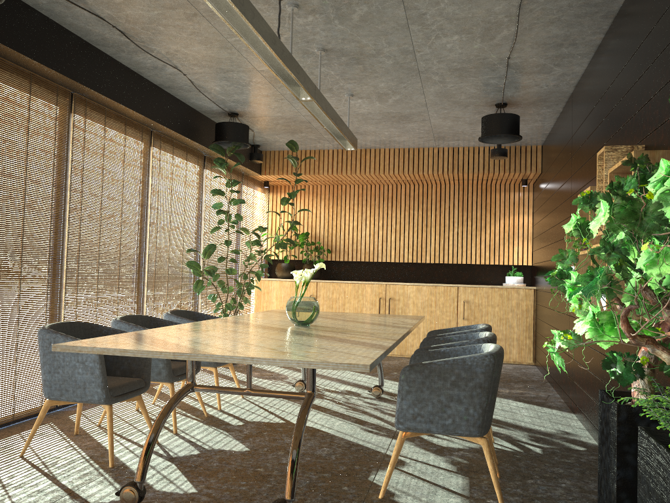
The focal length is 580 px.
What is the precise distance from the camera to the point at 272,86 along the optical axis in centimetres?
663

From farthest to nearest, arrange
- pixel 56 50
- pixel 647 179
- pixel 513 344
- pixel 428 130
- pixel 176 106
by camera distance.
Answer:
pixel 513 344, pixel 428 130, pixel 176 106, pixel 56 50, pixel 647 179

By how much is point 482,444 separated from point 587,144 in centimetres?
337

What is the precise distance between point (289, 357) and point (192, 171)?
562 centimetres

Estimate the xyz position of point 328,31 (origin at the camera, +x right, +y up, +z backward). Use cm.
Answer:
(-5, 192, -509)

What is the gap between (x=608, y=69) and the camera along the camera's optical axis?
15.9 ft

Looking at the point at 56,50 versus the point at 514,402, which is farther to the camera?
the point at 514,402

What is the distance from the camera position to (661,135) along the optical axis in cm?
346

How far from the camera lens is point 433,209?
34.6 feet

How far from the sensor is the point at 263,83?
652 cm

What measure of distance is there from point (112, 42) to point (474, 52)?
342 cm

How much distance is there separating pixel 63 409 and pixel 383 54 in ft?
15.1

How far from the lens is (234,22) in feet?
11.6

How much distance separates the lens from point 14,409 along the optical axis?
201 inches

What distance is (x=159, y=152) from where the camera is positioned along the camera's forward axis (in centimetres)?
727

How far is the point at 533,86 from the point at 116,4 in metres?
4.28

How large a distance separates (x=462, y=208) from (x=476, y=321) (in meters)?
2.16

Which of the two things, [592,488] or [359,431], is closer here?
[592,488]

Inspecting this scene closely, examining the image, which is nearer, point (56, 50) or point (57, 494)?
point (57, 494)

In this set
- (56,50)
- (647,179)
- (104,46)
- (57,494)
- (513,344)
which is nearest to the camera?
(647,179)

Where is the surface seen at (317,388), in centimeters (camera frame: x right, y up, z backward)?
(-22, -165, -697)

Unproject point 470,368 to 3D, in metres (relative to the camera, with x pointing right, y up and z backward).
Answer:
(0.81, -0.70, -3.49)

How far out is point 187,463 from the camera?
13.5 feet
